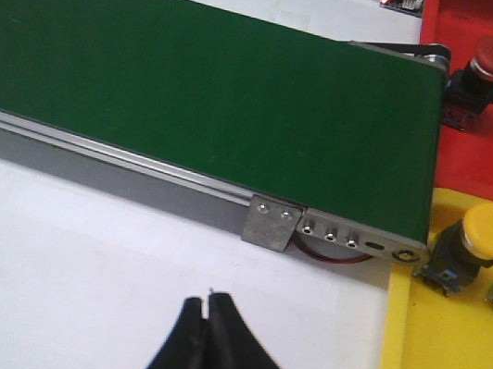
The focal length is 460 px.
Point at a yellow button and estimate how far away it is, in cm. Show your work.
Position in the image: (483, 219)
Opposite edges: (483, 203), (483, 258)
Span in pixels = 258 - 203 = 55 px
Actual span ~ 3.4 cm
Depth = focal length * actual span / span in pixels = 460 * 3.4 / 55 = 28.4 cm
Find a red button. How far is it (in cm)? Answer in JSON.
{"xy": [489, 46], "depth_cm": 34.9}
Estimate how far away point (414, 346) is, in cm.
31.7
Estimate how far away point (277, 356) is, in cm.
31.1
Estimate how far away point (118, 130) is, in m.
0.304
